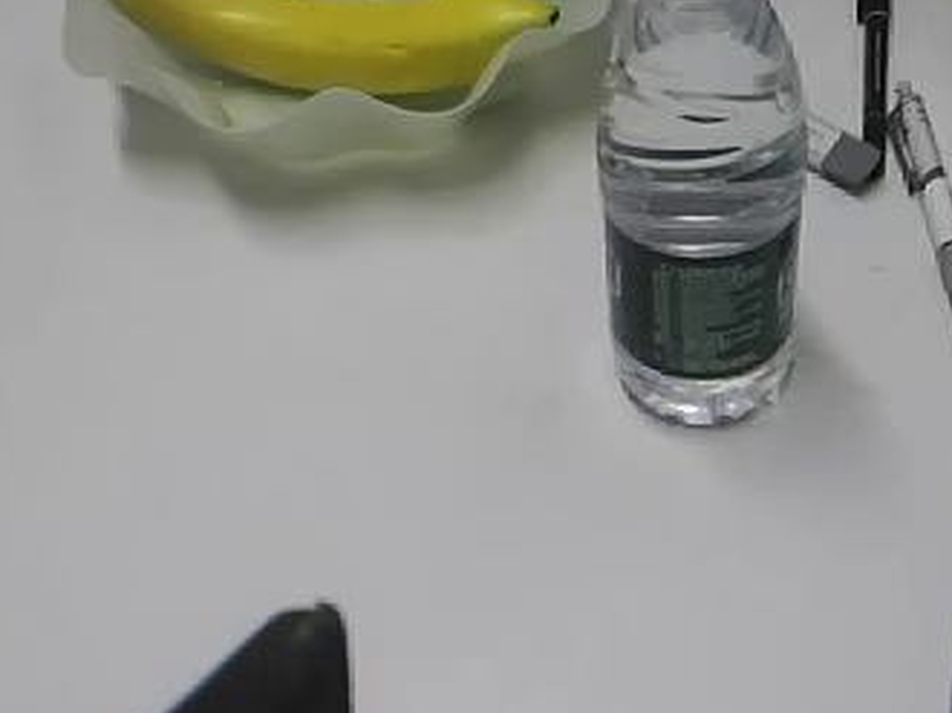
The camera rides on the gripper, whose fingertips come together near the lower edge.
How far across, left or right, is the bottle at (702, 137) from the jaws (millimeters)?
Right 19 mm.
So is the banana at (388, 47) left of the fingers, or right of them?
Left.
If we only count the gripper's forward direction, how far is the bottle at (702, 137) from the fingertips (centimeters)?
26.2 cm.
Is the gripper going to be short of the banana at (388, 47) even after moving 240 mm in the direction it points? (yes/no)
Yes.
